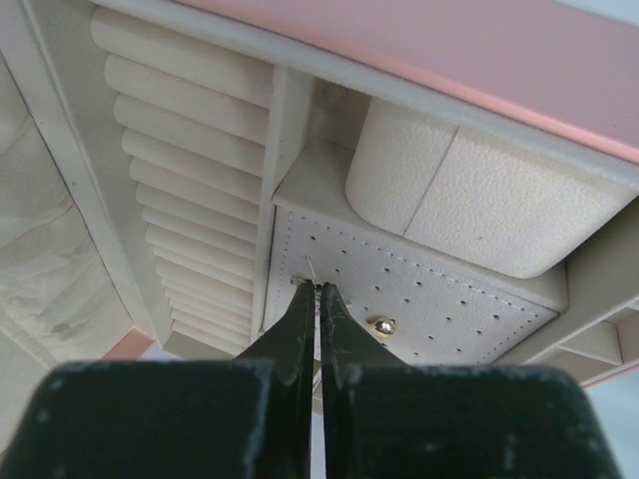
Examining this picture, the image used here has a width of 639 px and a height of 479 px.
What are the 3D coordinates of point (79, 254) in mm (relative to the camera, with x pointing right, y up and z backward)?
(-111, -6, -177)

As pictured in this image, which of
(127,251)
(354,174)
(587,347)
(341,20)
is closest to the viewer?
(341,20)

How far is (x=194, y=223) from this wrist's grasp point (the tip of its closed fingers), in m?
0.06

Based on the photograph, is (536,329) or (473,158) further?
(536,329)

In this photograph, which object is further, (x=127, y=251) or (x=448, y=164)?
(x=127, y=251)

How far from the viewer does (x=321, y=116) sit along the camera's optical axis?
13.7cm

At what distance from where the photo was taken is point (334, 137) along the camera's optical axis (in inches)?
5.58

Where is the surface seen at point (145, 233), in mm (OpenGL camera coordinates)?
(-83, 4, -181)

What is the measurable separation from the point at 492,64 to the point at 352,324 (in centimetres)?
7.0

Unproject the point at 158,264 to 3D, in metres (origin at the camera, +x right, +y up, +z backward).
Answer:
(-0.086, -0.012, -0.203)

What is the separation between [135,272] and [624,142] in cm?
19.7

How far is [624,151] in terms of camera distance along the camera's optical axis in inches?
3.04

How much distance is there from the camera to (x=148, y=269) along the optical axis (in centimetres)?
20.1

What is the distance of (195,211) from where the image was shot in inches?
6.25

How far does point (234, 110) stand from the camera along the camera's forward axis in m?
0.12

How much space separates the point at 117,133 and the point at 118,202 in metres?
0.03

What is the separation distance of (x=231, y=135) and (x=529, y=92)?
3.35 inches

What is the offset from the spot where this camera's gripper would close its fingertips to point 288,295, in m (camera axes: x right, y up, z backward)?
(-0.014, -0.006, -0.023)

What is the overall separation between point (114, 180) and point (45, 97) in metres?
0.04

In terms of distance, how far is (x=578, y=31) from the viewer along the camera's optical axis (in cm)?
10.7

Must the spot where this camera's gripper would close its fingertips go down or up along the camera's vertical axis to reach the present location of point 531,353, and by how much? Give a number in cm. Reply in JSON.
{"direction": "down", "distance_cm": 2.0}

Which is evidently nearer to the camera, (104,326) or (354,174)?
(354,174)

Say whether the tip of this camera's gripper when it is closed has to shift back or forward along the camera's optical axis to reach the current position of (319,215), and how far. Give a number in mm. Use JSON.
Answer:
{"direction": "back", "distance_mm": 24}

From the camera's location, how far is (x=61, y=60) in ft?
0.35

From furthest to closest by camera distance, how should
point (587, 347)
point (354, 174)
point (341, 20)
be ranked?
point (587, 347)
point (354, 174)
point (341, 20)

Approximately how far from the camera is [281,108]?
98 millimetres

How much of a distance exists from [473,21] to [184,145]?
0.314 feet
